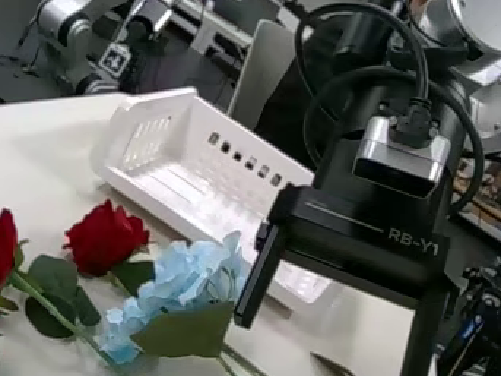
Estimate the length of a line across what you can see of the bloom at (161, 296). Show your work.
Actual size ≈ 13.7 cm
Endpoints: (104, 330), (239, 251)
Size in the image = sqrt((239 - 104)^2 + (330 - 251)^2) = 156 px
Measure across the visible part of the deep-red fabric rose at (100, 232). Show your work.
Actual size ≈ 5.8 cm
Endpoints: (87, 216), (122, 261)
Size in the image = sqrt((122 - 87)^2 + (261 - 216)^2) = 57 px
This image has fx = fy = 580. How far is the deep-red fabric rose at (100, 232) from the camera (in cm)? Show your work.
Depth = focal length * actual size / size in the image = 580 * 5.8 / 57 = 59.0 cm
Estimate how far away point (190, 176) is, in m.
0.949
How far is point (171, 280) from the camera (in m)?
0.462
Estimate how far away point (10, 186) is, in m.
0.650
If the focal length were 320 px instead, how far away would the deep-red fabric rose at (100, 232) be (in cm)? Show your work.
Depth = focal length * actual size / size in the image = 320 * 5.8 / 57 = 32.6 cm
